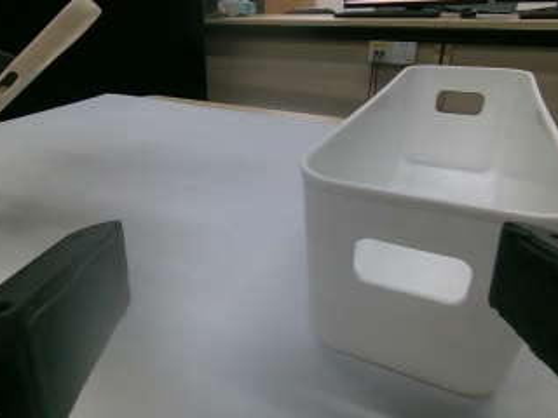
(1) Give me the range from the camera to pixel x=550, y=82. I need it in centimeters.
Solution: 128.9 centimeters
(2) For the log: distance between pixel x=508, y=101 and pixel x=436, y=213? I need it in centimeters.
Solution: 26.2 centimeters
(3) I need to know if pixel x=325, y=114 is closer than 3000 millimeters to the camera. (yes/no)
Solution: yes
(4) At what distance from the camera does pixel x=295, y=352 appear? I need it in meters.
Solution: 0.186 meters
